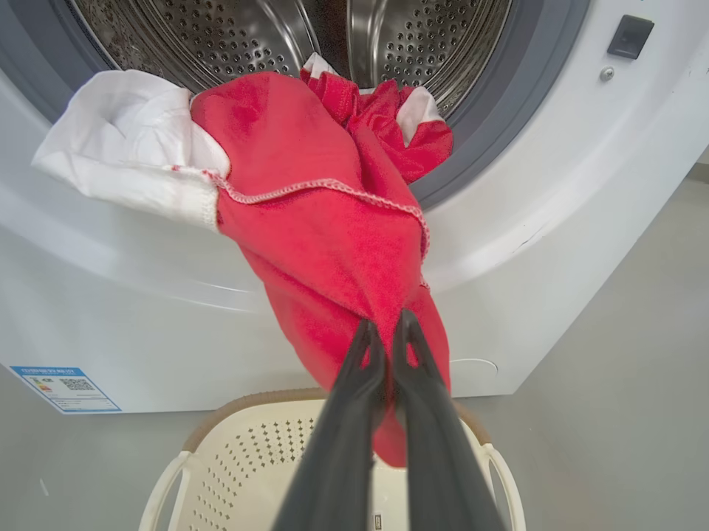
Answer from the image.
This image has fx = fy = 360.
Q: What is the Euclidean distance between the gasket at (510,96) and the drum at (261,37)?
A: ~41.7 centimetres
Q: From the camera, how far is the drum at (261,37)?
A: ~50.9 centimetres
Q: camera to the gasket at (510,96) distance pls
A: ~21.9 centimetres
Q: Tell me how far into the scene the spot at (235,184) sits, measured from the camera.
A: ~17.0 centimetres
